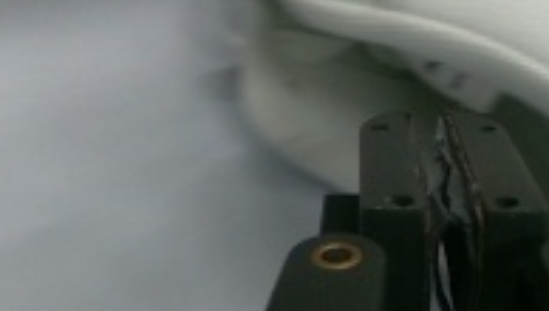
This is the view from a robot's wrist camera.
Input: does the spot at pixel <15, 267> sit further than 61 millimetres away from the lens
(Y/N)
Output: Y
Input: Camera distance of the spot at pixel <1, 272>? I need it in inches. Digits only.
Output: 5.4
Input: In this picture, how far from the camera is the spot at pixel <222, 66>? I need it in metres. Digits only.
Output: 0.187
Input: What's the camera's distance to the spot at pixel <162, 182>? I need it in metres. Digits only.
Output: 0.160
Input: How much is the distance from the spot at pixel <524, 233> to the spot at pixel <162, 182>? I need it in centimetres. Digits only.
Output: 10.1
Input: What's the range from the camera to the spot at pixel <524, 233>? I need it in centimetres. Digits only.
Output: 7.9
